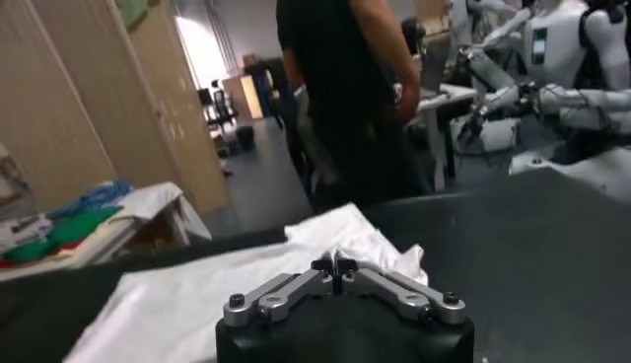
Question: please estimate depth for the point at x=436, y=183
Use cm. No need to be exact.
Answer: 167

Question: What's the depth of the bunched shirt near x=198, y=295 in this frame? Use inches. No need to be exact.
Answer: 22

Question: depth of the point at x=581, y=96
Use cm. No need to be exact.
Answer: 127

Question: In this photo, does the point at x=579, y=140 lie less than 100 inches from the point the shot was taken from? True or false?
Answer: true

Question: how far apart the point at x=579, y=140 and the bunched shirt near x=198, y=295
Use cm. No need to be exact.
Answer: 214

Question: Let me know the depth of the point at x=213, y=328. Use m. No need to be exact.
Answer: 0.47

